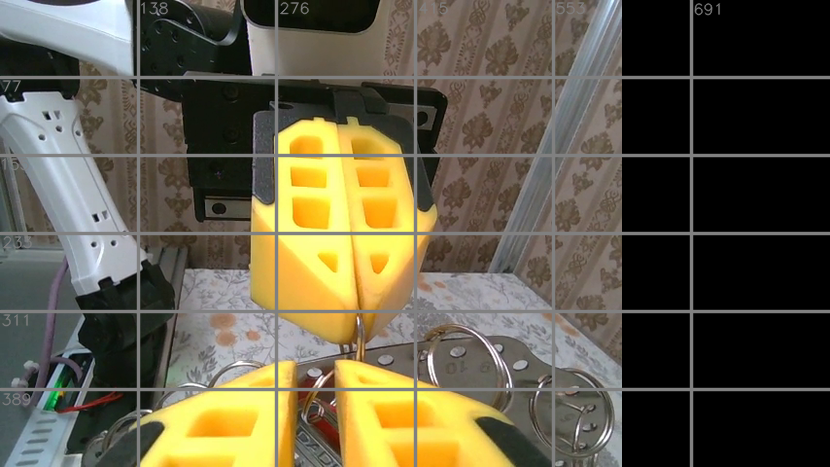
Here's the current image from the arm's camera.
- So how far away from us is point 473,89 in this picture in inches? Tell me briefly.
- Measured from the camera, point 473,89 is 28.1 inches away.
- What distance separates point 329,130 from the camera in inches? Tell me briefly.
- The depth at point 329,130 is 4.5 inches.
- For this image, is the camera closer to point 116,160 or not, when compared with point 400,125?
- no
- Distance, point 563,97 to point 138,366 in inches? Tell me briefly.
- The distance of point 563,97 from point 138,366 is about 34.3 inches.
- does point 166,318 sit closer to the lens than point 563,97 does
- yes
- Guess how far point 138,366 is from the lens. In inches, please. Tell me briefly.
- The range from the camera to point 138,366 is 16.6 inches.
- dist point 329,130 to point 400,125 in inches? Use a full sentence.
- In the real scene, point 329,130 and point 400,125 are separated by 1.0 inches, point to point.
